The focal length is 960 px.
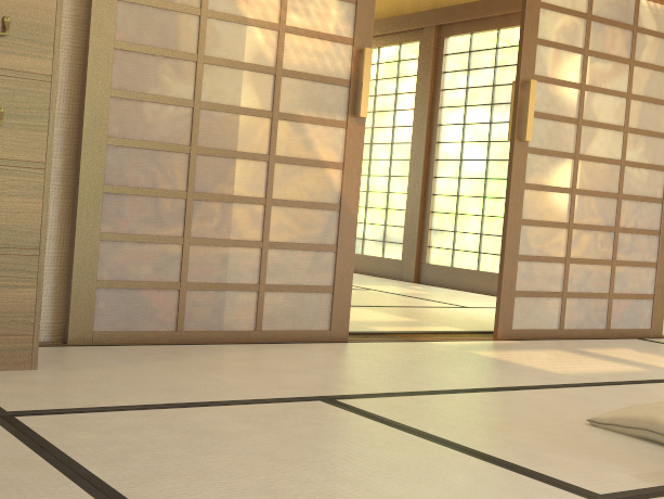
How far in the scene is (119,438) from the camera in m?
2.23

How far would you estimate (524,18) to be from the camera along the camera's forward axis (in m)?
4.80

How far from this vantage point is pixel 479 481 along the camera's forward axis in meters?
2.18

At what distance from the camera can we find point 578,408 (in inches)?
125

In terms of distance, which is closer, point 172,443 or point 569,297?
point 172,443

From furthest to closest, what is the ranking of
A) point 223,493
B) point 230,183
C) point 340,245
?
point 340,245, point 230,183, point 223,493

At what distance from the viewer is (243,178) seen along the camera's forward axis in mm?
3921

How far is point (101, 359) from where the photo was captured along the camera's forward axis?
3.25 meters

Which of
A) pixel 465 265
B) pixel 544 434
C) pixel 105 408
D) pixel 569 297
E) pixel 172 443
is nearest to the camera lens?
pixel 172 443

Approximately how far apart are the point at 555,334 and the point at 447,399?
215 centimetres

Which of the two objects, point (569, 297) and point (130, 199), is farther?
point (569, 297)

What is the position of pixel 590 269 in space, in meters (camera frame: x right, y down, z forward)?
(1.37, 0.11, 5.26)

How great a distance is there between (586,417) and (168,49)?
201 cm

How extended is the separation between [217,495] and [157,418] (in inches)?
25.2

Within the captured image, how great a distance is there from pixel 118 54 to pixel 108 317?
99 centimetres

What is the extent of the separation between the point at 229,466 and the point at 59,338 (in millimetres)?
1730

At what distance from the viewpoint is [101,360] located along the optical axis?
323 centimetres

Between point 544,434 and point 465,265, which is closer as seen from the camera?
point 544,434

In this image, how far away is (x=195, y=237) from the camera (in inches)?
150

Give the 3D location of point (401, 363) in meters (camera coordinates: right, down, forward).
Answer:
(0.27, 0.44, 3.77)

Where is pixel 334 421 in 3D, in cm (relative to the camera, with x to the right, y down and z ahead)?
(0, 47, 264)

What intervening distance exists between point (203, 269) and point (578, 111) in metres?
2.33

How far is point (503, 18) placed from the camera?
778cm
